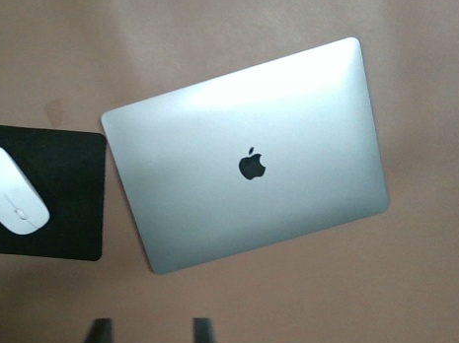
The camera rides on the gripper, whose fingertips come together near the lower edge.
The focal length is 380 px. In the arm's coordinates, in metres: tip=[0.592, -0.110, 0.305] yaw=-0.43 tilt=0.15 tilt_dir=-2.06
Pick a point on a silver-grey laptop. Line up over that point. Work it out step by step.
Silver-grey laptop: at (249, 159)
Spot straight below the gripper: (170, 186)
Offset right in the picture ≈ 0.095 m
Offset up in the picture ≈ 0.031 m
Picture right, in the arm's axes = (cos(yaw), sin(yaw)) = (cos(-0.43), sin(-0.43)) = (0.909, -0.417)
Picture up, in the arm's axes = (-sin(yaw), cos(yaw)) = (0.417, 0.909)
Move = offset right · picture right + offset up · picture up = 0.095 · (0.909, -0.417) + 0.031 · (0.417, 0.909) = (0.099, -0.011) m
New position = tip + move = (0.592, -0.110) + (0.099, -0.011) = (0.691, -0.121) m
Distance to move = √(0.099² + (-0.011)²) = 0.100 m
Lined up before the move (within 0.02 m)? 0.100 ≥ 0.02, so no
